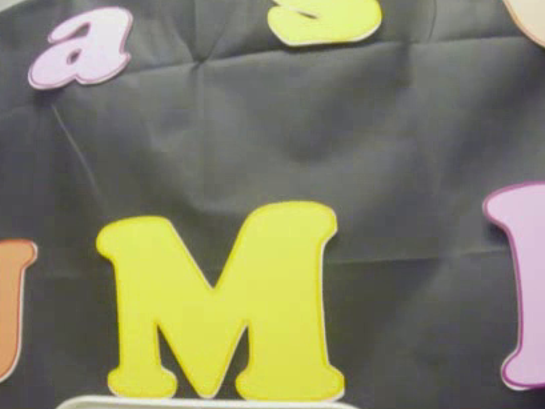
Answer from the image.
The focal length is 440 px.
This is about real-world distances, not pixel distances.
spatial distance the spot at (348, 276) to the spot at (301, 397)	7.7 inches
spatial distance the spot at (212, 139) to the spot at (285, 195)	6.3 inches
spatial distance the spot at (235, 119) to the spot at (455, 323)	18.4 inches
